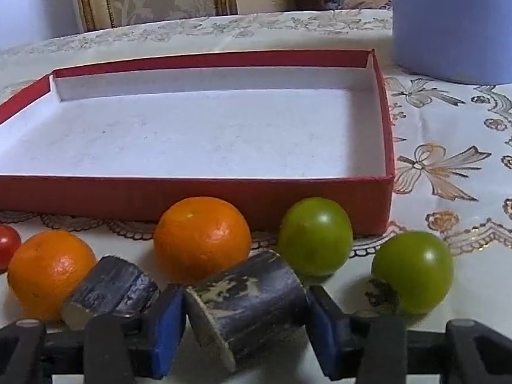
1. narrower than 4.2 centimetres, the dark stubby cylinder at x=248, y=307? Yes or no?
yes
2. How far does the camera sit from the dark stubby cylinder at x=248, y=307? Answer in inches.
around 5.0 inches
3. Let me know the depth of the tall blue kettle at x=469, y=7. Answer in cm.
around 33.3 centimetres
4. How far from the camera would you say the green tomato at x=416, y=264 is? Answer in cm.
around 15.4 centimetres
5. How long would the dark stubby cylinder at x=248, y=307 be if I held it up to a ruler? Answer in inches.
around 1.5 inches
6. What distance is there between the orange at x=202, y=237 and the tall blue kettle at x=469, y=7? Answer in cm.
around 31.9 centimetres
